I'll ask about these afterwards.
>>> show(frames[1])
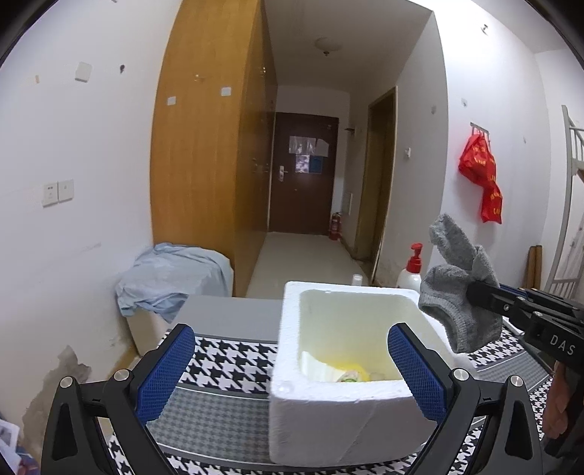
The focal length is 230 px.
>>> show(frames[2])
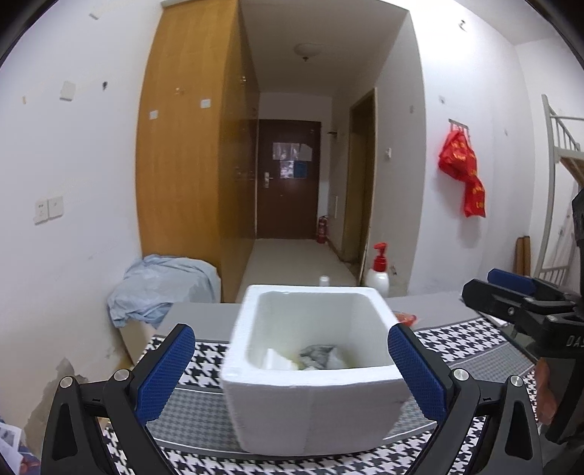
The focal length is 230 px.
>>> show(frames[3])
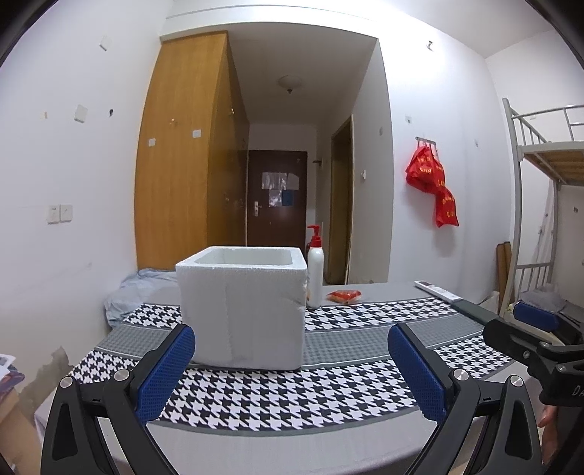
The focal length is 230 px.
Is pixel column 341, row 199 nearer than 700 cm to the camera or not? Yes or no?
Yes

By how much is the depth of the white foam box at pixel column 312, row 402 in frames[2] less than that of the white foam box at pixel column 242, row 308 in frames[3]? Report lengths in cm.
13.9 cm

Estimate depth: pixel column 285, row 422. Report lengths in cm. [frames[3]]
Approximately 20.5 cm

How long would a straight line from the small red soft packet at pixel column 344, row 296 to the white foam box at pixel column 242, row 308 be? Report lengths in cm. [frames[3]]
Approximately 35.6 cm

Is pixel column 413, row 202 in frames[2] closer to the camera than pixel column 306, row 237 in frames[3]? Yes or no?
Yes

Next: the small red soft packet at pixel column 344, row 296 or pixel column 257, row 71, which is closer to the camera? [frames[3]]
The small red soft packet at pixel column 344, row 296

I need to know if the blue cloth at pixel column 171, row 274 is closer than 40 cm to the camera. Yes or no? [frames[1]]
No

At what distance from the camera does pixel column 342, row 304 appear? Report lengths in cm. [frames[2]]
Approximately 30.4 cm

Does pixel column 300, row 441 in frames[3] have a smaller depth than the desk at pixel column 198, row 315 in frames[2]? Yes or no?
Yes

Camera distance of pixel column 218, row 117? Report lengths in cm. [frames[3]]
Approximately 160.8 cm

